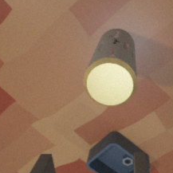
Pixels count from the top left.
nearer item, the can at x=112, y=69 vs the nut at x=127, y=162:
The can.
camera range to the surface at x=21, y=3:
34 centimeters.
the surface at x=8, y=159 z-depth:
48 centimeters.
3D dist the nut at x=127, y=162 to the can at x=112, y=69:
27 centimeters.
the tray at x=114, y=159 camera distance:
43 centimeters.
